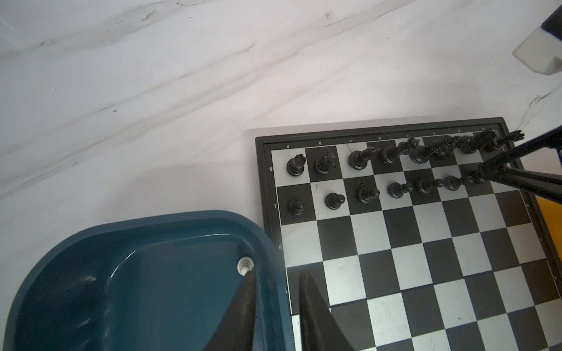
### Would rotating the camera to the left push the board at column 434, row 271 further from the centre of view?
yes

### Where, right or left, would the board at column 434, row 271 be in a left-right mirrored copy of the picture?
left

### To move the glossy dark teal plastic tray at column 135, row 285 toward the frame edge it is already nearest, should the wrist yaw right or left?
right

